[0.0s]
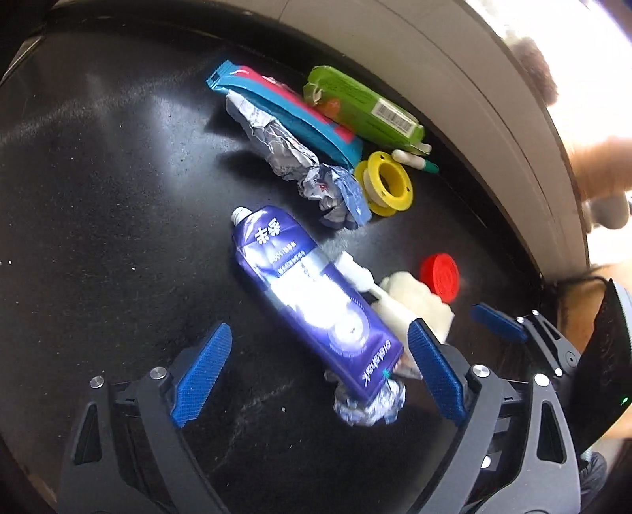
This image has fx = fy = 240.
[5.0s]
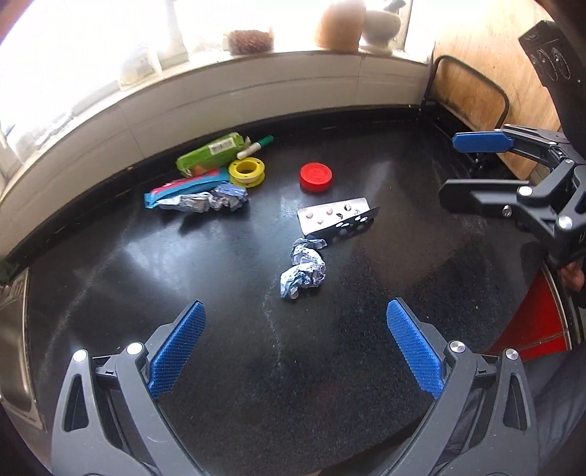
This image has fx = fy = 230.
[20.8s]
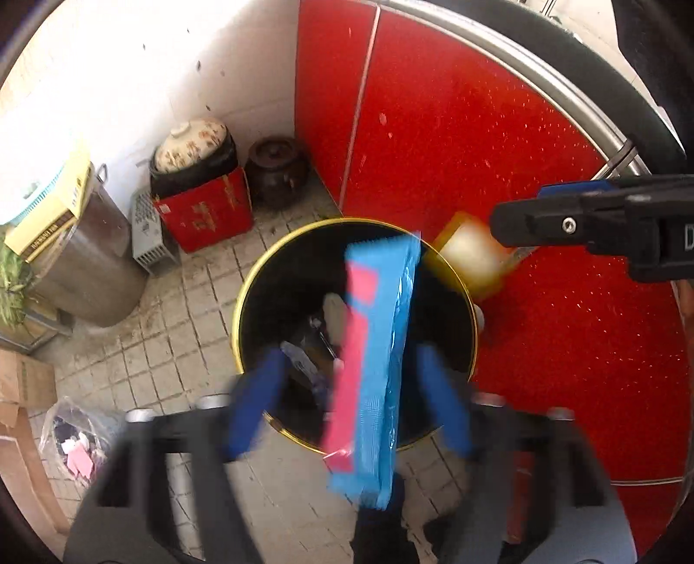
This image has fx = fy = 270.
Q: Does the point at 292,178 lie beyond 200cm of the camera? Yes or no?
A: No
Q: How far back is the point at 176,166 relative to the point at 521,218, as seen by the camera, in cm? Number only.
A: 43.0
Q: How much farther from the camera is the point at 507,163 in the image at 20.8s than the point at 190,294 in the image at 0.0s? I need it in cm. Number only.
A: 9.1
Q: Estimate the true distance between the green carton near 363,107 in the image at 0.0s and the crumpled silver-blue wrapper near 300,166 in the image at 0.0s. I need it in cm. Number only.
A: 8.1
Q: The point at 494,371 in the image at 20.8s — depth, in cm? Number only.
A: 37.3
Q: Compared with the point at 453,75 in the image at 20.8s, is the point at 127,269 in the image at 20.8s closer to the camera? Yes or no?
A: No
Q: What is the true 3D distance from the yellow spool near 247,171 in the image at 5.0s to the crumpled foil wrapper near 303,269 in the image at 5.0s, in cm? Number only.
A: 20.4
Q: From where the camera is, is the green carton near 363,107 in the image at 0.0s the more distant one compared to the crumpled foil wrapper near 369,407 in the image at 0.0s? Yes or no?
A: Yes
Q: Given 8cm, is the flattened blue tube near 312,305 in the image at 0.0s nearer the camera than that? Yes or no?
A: No
